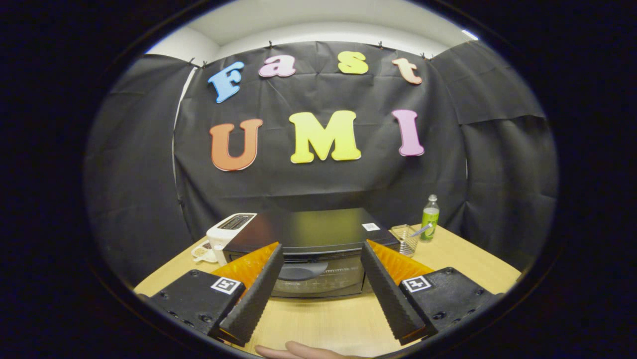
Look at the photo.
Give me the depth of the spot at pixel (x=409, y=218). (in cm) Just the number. 75.0
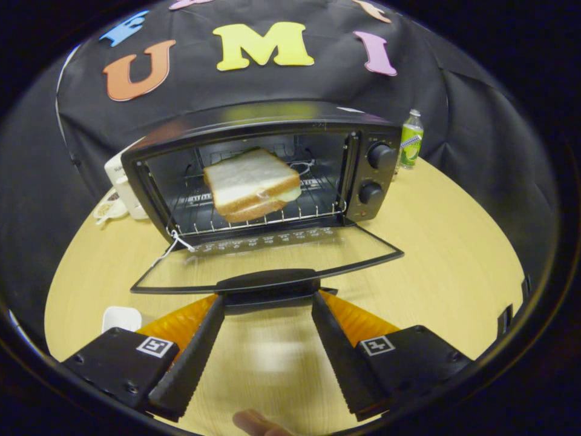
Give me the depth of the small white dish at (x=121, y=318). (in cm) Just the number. 12.5
